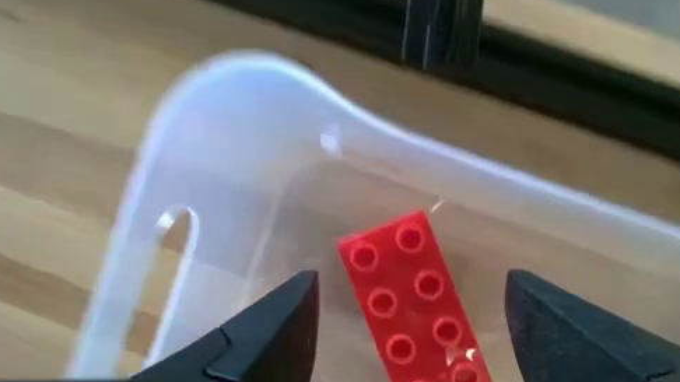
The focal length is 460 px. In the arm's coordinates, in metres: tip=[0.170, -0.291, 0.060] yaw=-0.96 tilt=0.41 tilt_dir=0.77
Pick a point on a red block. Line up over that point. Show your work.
Red block: at (413, 312)
Going straight down, the gripper lands at: (414, 273)
Offset right in the picture ≈ 0.000 m
Offset up in the picture ≈ -0.012 m
Picture right, in the arm's axes = (cos(yaw), sin(yaw)) = (cos(-0.96), sin(-0.96)) = (0.574, -0.819)
Picture up, in the arm's axes = (-sin(yaw), cos(yaw)) = (0.819, 0.574)
Move = offset right × picture right + offset up × picture up = 0.000 × (0.574, -0.819) + (-0.012) × (0.819, 0.574) = (-0.010, -0.007) m
Target = tip + move = (0.170, -0.291) + (-0.010, -0.007) = (0.160, -0.298) m
Length of the move = √((-0.010)² + (-0.007)²) = 0.012 m
Lined up to begin with (within 0.02 m)? 0.012 < 0.02, so yes
